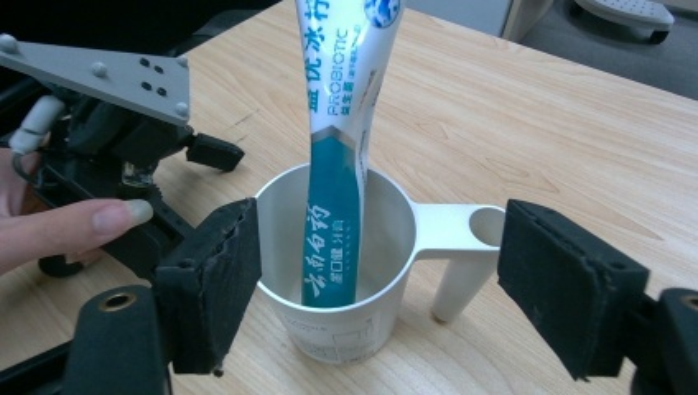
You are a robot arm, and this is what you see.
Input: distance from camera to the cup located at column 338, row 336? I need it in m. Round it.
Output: 0.15 metres.
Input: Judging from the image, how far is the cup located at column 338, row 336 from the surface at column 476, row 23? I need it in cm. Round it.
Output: 151 centimetres.
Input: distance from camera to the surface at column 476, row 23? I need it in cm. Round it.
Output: 137 centimetres.
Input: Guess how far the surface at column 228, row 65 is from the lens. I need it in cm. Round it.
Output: 40 centimetres.
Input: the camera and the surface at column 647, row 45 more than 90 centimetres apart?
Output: Yes.
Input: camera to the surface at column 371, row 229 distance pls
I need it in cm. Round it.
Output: 19 centimetres.
